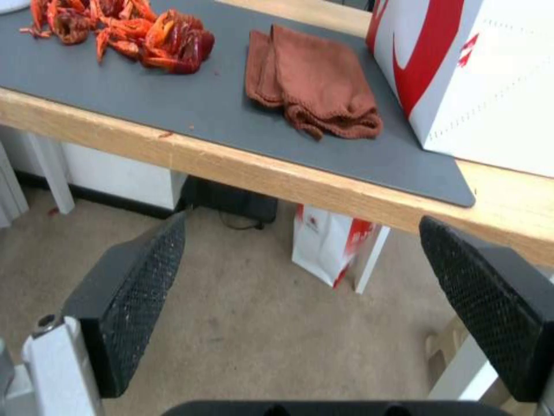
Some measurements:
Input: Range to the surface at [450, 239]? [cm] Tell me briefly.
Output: 10.1 cm.
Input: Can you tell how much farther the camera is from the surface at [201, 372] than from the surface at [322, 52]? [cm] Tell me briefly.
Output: The surface at [201, 372] is farther by 50.2 cm.
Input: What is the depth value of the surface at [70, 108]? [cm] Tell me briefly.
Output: Roughly 24.2 cm.
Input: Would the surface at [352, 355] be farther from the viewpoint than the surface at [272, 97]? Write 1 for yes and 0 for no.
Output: 1
